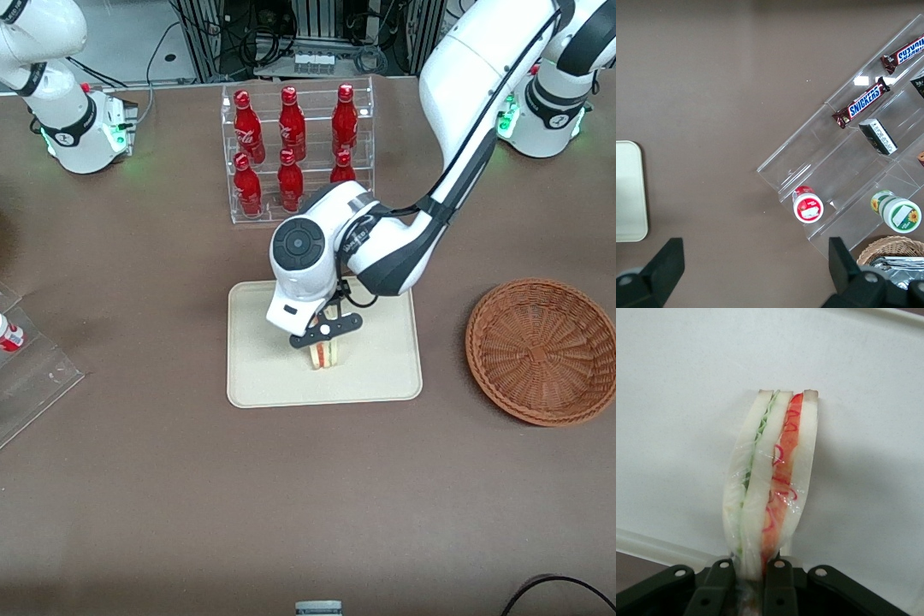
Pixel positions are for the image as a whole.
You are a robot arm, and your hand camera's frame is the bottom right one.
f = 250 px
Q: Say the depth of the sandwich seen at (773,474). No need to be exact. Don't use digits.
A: fourteen centimetres
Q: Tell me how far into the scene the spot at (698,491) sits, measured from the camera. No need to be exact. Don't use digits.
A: twenty-four centimetres
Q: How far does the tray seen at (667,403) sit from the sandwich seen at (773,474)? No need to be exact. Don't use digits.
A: fourteen centimetres
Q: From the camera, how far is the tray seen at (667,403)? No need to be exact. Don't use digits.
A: twenty-two centimetres
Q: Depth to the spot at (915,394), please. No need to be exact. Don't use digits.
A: nineteen centimetres
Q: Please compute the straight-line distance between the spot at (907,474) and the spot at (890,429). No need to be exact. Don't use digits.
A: four centimetres
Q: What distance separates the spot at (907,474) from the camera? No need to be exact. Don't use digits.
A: twenty-one centimetres
